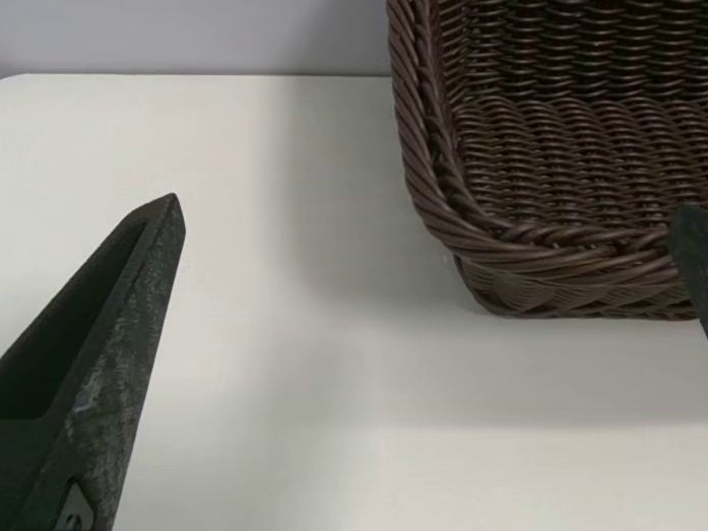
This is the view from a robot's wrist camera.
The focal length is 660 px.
How far does the dark basket seen at <691, 75> lie from the point of view of this shot?
a) 106.5 cm
b) 34.2 cm
c) 187.8 cm
d) 60.4 cm
b)
Which is closer: pixel <574, 453>, pixel <653, 40>?
a) pixel <574, 453>
b) pixel <653, 40>
a)
Please tell me the depth of pixel <685, 323> as seen from the camera.
a) 2.8 cm
b) 13.2 cm
c) 6.0 cm
d) 28.7 cm
d)
What is the distance between pixel <28, 222> and the dark basket seen at <691, 75>, measured point to point?
a) 74.3 cm
b) 35.0 cm
c) 16.5 cm
b)
Does pixel <195, 441> fall at a range of less than 20 cm from the camera?
a) No
b) Yes
a)
Quick one: depth of pixel <138, 283>?
a) 14.7 cm
b) 9.7 cm
b)
Pixel <28, 222> is how far from the camera?
a) 70.5 cm
b) 32.1 cm
b)
